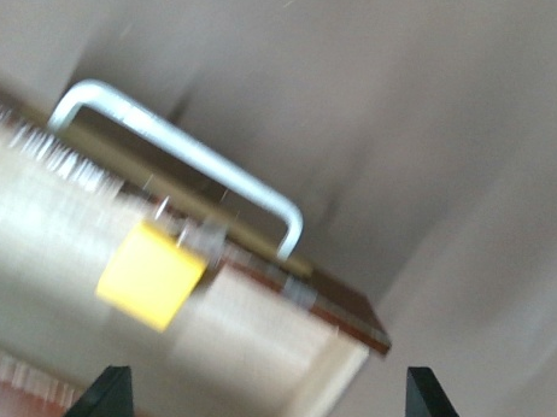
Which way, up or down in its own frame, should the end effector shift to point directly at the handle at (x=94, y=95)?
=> Up
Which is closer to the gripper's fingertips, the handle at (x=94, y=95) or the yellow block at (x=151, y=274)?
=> The yellow block
